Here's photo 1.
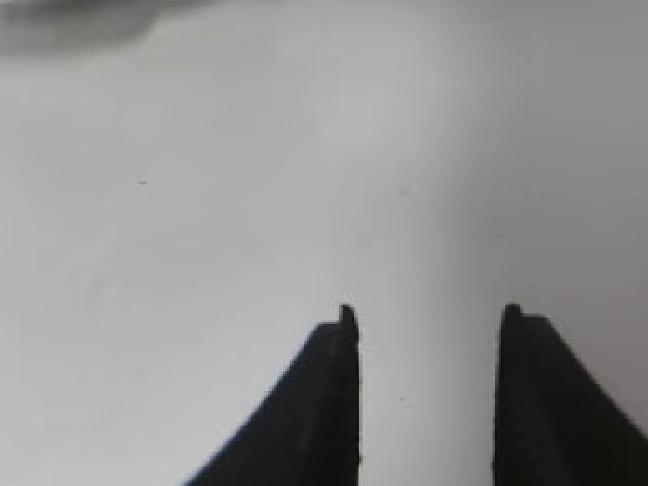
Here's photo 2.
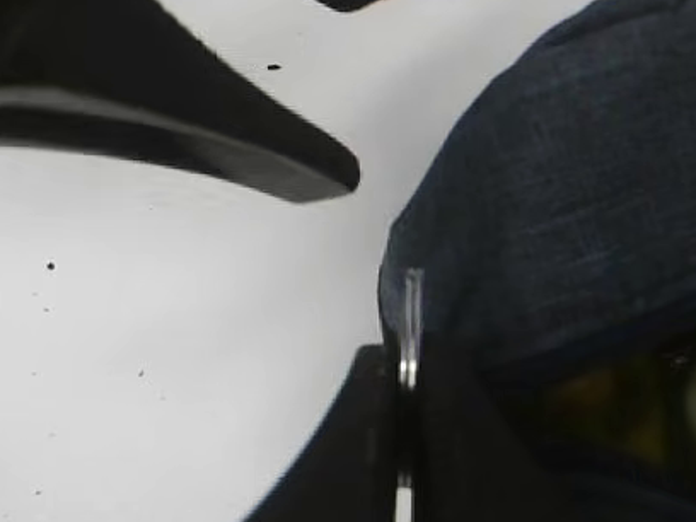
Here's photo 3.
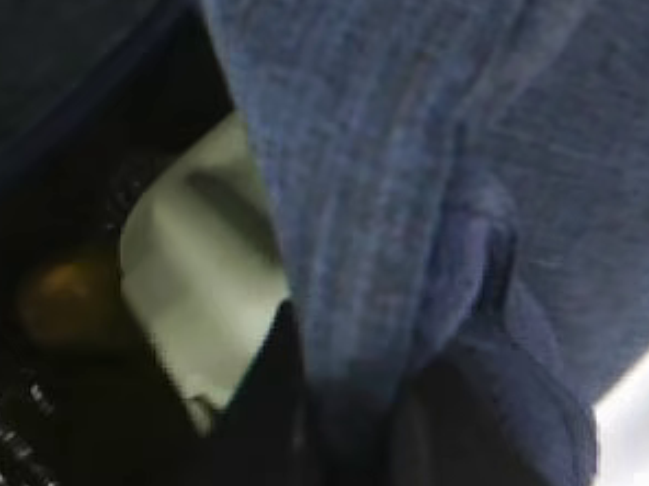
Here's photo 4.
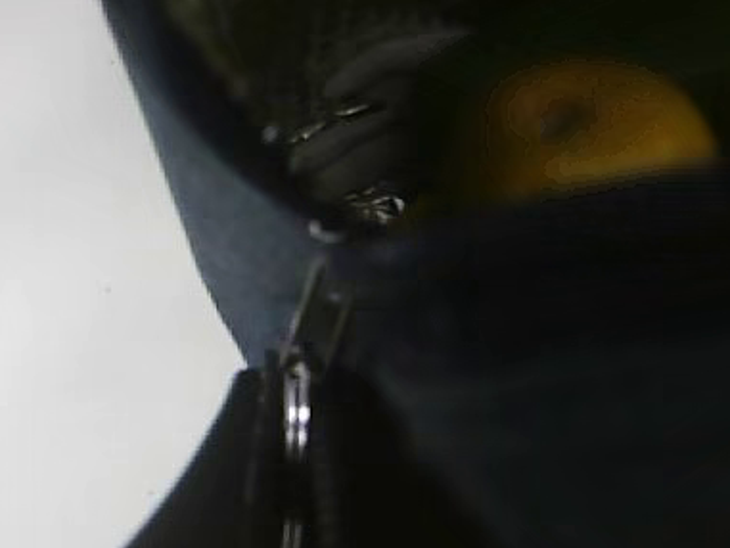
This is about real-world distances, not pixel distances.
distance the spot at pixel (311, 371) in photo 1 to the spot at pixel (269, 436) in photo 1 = 13 mm
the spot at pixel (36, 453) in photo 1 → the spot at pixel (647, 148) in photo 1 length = 282 mm
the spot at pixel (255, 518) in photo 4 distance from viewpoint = 84 mm
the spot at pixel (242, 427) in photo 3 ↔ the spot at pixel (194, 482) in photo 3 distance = 8 mm
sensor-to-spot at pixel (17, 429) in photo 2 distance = 330 mm
